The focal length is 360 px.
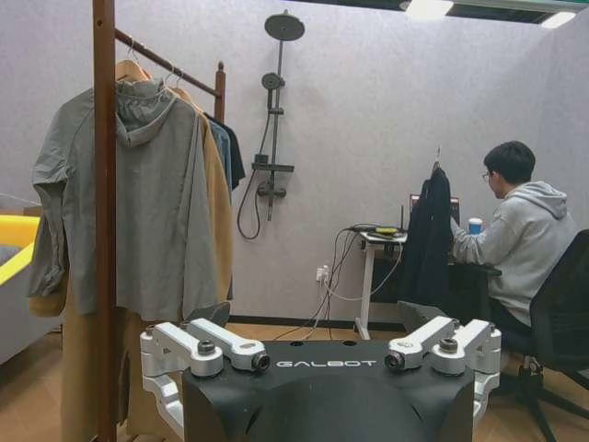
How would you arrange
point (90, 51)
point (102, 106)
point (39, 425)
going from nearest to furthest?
point (102, 106) < point (39, 425) < point (90, 51)

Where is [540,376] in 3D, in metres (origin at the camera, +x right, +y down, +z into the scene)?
(1.244, 0.763, 1.837)

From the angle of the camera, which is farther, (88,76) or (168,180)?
(88,76)

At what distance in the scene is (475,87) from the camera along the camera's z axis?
2.471m

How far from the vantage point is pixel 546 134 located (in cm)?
245.4

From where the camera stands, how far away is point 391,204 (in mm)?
2551

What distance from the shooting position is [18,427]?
143.1 cm

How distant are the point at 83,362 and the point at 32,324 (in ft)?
2.832

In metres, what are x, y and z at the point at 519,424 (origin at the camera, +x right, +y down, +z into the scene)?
(1.024, 0.908, 1.656)

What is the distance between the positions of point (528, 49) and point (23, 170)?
3.521 meters

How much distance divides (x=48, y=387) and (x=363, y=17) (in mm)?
2762

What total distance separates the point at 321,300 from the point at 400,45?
1833mm

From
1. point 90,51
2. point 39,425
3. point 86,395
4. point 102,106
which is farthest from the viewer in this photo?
point 90,51

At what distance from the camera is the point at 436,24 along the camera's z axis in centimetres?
240.7

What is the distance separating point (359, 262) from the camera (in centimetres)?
256.7

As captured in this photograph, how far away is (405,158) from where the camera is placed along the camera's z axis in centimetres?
251.4

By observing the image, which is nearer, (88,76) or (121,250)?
(121,250)

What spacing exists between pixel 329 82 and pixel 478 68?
1.020 metres

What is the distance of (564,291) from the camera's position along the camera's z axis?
4.538ft

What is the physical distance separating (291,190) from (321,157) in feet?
1.009

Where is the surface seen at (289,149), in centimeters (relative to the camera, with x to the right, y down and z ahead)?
(-4.9, -52.3, 247.5)

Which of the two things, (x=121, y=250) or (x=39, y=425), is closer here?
(x=121, y=250)

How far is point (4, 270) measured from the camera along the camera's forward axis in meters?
1.619
